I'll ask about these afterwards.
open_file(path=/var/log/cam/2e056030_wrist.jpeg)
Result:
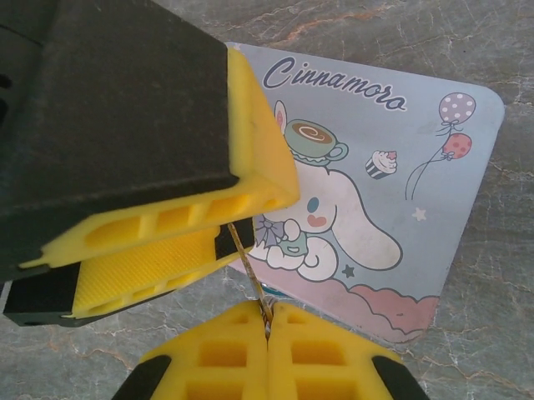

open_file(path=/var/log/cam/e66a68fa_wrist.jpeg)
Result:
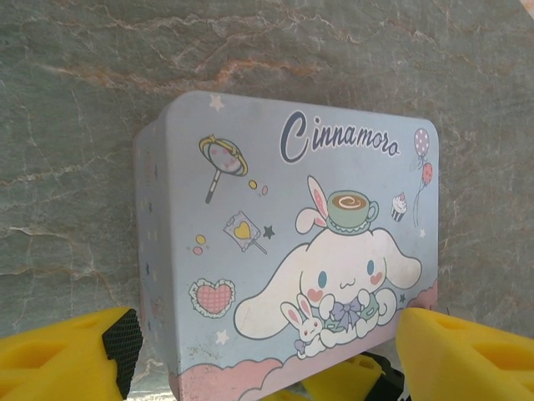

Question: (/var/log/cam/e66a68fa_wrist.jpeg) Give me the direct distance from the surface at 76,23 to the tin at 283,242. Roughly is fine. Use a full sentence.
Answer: The direct distance between the surface at 76,23 and the tin at 283,242 works out to 150 mm.

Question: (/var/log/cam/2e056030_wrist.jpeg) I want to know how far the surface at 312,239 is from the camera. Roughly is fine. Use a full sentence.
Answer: The distance from the camera to the surface at 312,239 is 162 mm.

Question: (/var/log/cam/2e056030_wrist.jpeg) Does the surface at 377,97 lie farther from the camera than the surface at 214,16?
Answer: no

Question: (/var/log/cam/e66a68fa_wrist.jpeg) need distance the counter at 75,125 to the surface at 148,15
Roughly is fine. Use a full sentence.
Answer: The distance separating the counter at 75,125 and the surface at 148,15 is roughly 74 mm.

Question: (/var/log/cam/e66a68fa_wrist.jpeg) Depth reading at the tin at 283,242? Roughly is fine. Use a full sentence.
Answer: Seen from the camera, the tin at 283,242 lies at a depth of 144 mm.

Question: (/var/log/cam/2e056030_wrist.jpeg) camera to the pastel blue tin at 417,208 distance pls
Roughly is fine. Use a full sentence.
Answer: The distance between the lens and the pastel blue tin at 417,208 is 150 mm.

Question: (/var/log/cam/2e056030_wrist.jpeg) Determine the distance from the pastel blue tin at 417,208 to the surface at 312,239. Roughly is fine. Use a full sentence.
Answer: In the real scene, the pastel blue tin at 417,208 and the surface at 312,239 are separated by 50 mm, point to point.

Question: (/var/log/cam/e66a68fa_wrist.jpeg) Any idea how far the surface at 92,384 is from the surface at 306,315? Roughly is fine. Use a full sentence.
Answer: Measured in 3D, the distance from the surface at 92,384 to the surface at 306,315 is 102 mm.

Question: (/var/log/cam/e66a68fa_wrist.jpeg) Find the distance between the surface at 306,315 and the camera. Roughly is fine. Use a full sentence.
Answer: The depth of the surface at 306,315 is 153 mm.

